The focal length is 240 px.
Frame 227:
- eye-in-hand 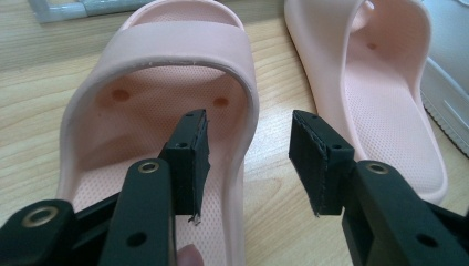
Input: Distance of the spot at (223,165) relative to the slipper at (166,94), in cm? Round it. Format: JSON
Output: {"answer_cm": 6}
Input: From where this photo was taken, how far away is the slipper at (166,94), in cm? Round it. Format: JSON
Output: {"answer_cm": 16}
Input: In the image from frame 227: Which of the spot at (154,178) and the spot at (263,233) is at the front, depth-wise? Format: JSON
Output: {"answer": "spot at (154,178)"}
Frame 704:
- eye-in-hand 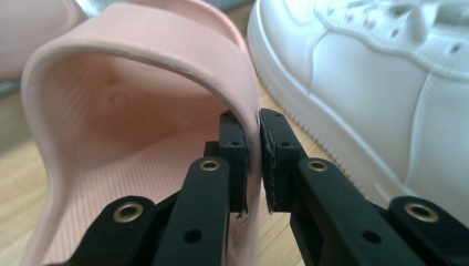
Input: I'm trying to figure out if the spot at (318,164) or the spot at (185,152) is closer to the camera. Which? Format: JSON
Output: {"answer": "spot at (318,164)"}
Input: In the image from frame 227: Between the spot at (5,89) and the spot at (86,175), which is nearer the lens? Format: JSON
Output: {"answer": "spot at (86,175)"}
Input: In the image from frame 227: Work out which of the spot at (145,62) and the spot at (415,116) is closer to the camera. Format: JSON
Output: {"answer": "spot at (145,62)"}
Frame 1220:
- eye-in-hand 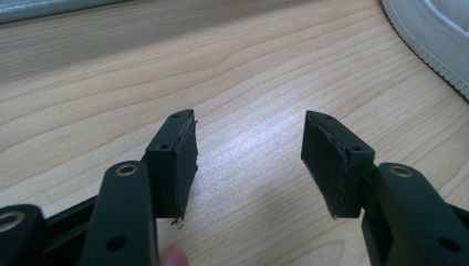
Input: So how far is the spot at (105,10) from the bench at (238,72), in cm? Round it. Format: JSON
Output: {"answer_cm": 10}
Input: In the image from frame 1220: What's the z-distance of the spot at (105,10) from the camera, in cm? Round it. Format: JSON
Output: {"answer_cm": 16}
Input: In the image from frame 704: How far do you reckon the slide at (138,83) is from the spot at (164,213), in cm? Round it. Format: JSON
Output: {"answer_cm": 10}
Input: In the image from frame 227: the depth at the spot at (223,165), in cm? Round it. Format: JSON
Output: {"answer_cm": 13}
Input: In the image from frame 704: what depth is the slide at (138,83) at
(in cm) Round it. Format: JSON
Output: {"answer_cm": 14}
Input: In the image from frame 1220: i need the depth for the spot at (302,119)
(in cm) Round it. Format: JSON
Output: {"answer_cm": 15}
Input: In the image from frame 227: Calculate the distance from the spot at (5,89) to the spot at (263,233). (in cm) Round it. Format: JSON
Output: {"answer_cm": 19}
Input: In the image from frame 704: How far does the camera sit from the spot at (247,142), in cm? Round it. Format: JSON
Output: {"answer_cm": 10}
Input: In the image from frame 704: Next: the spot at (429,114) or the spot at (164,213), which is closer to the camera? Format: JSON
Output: {"answer": "spot at (164,213)"}
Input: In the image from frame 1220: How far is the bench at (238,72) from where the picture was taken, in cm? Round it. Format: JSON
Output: {"answer_cm": 16}
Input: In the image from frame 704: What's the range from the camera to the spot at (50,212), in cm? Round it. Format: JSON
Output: {"answer_cm": 10}
